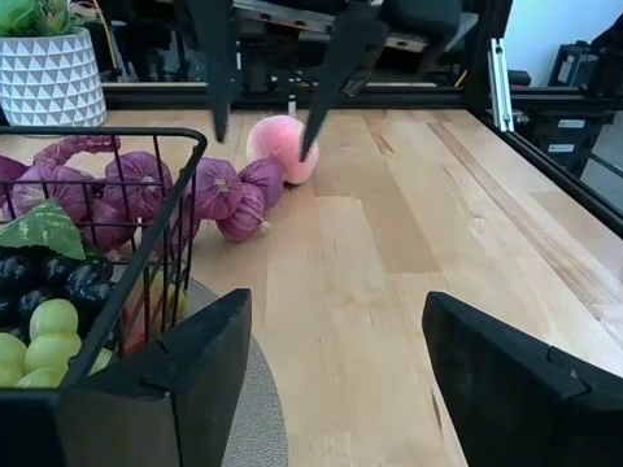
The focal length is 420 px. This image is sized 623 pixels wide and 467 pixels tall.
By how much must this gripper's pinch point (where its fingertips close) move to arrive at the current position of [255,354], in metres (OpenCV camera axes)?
(-0.044, 0.057, 0.156)

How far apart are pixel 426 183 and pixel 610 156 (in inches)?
120.85

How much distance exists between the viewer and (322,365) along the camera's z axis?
260 millimetres

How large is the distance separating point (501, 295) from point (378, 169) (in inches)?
9.28

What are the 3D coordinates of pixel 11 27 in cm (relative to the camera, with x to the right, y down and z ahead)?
(-38.3, -26.2, 52.3)

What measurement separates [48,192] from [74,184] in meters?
0.02

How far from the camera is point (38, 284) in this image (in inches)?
8.93

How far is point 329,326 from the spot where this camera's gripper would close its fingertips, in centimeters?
18.4

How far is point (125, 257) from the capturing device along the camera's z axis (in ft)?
1.13

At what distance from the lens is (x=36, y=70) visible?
534mm

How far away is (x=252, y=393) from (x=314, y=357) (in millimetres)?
46

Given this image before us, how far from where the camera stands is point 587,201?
439 mm

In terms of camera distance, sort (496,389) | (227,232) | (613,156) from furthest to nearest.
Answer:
(613,156) → (227,232) → (496,389)

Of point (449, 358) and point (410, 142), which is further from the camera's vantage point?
point (410, 142)

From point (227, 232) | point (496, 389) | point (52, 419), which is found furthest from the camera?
point (227, 232)

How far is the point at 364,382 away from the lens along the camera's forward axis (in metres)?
0.25

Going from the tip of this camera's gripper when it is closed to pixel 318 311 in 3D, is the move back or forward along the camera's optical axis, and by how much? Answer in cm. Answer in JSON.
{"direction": "forward", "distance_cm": 19.1}

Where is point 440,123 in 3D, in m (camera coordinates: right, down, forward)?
(0.202, -0.172, 0.665)

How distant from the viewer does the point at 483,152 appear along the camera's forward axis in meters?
0.57

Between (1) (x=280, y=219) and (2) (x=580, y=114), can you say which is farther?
(2) (x=580, y=114)

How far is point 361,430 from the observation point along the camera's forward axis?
22.4cm

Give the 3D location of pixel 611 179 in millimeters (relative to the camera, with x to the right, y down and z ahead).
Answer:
(1790, -321, 2523)

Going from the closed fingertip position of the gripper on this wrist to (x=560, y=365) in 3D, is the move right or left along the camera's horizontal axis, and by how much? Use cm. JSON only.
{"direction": "right", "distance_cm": 3.3}

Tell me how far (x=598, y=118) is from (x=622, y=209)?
400mm

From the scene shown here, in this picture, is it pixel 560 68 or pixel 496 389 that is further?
pixel 560 68

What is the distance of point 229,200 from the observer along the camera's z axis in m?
0.33

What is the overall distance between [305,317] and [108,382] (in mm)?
241
